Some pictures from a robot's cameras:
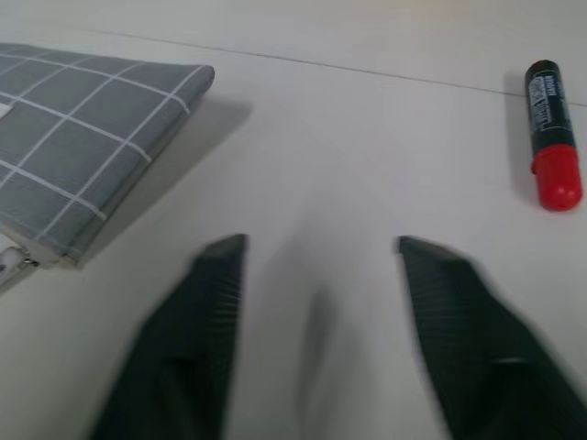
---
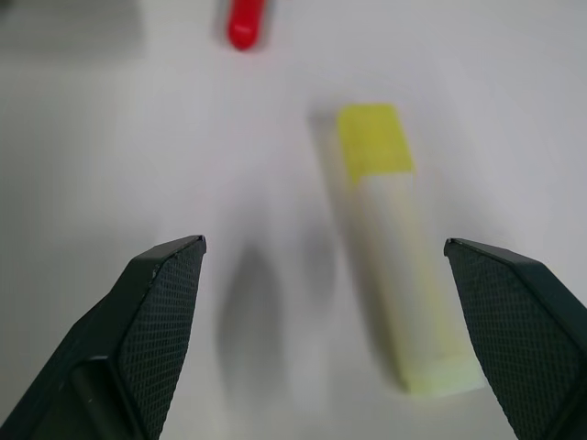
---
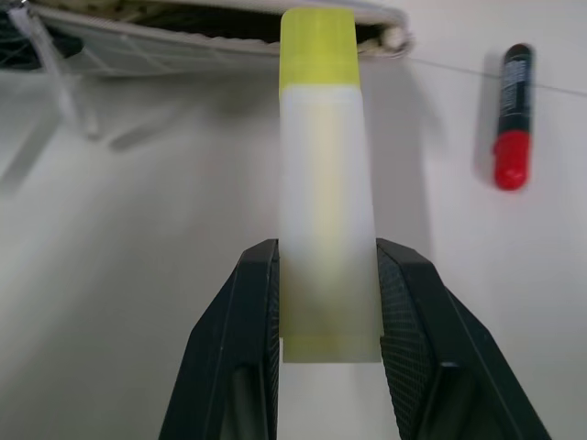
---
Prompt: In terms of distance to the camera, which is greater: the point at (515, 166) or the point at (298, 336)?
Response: point at (515, 166)

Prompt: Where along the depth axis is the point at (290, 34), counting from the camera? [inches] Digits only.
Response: 4.3

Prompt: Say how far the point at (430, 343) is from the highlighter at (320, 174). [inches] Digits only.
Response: 2.0

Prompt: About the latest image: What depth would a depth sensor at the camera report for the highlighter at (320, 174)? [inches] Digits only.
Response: 3.8

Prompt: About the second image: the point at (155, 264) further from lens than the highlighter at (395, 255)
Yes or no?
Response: No

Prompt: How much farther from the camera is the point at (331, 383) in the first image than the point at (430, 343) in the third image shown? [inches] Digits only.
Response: 2.6

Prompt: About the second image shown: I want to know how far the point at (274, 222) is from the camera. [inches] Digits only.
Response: 6.1

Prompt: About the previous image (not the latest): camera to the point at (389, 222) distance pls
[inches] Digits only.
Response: 6.1

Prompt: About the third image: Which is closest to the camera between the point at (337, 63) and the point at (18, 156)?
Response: point at (337, 63)

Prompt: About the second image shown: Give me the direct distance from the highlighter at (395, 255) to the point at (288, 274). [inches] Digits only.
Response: 1.8

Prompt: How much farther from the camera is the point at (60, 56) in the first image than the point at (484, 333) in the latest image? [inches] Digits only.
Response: 6.3

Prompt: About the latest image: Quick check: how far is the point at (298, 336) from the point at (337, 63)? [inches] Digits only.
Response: 3.0

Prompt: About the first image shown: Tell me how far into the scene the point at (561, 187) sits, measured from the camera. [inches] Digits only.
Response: 6.7

